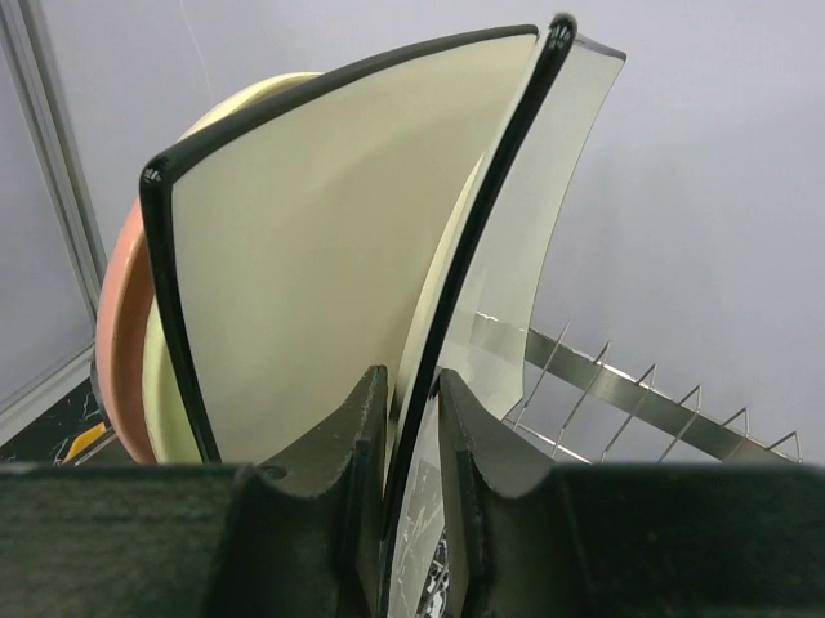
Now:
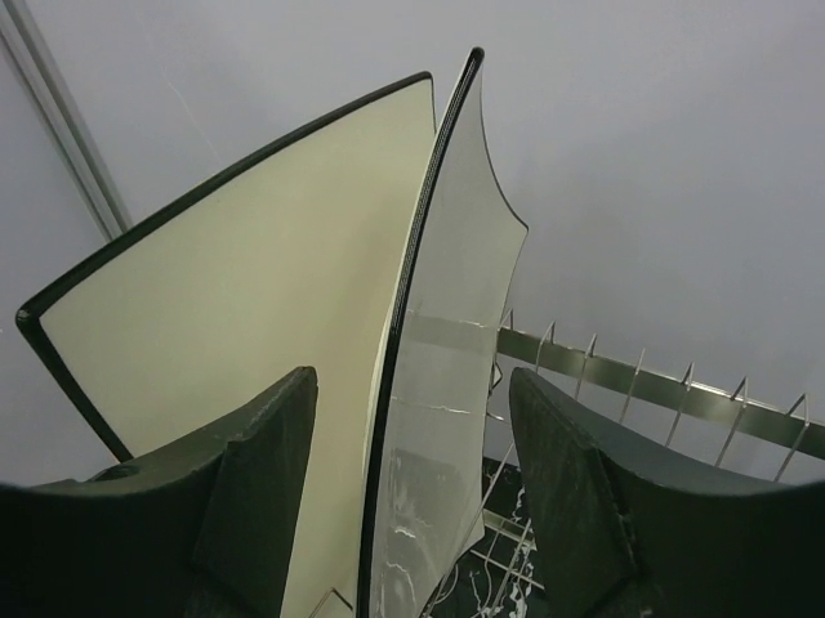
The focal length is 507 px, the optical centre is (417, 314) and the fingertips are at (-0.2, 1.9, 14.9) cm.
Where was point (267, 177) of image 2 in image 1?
[388, 84]
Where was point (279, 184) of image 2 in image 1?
[397, 99]
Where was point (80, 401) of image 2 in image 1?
[172, 313]
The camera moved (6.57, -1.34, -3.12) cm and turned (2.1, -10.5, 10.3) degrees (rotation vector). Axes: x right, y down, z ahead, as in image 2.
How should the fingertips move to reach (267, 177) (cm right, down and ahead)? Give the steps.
Same point in image 1: (388, 84)
Lens distortion: small
Corrected for the turn = (388, 84) rotated by (-2.1, 10.5, -10.3) degrees = (442, 107)
Parallax in x = 442 − 267 = 175 px
Pixels from centre = 442 − 417 = 25 px
Depth = (focal length × move right − pixels from centre × move ahead) / parallax = (507 × 6.57 − 25 × (-3.12)) / 175 = (3330.99 − (-78)) / 175 = 3408.99 / 175 = 19.5 cm
Right of the camera = (x − centre x) × depth / focal length = (267 − 417) × 19.5 / 507 = -5.8 cm
Down from the camera = (y − centre y) × depth / focal length = (177 − 314) × 19.5 / 507 = -5.3 cm
Offset = (right, down, depth) − fingertips = (-5.8, -5.3, 19.5) − (-0.2, 1.9, 14.9) = (-5.6, -7.2, 4.6) cm
Between the fingers? no
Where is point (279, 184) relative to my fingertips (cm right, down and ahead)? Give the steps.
Same point in image 1: (397, 99)
Lens distortion: small
Corrected for the turn = (397, 99) rotated by (-2.1, 10.5, -10.3) degrees = (453, 119)
Parallax in x = 453 − 279 = 174 px
Pixels from centre = 453 − 417 = 36 px
Depth = (focal length × move right − pixels from centre × move ahead) / parallax = (507 × 6.57 − 36 × (-3.12)) / 174 = (3330.99 − (-112.32)) / 174 = 3443.31 / 174 = 19.8 cm
Right of the camera = (x − centre x) × depth / focal length = (279 − 417) × 19.8 / 507 = -5.4 cm
Down from the camera = (y − centre y) × depth / focal length = (184 − 314) × 19.8 / 507 = -5.1 cm
Offset = (right, down, depth) − fingertips = (-5.4, -5.1, 19.8) − (-0.2, 1.9, 14.9) = (-5.2, -7.0, 4.9) cm
Between the fingers? no
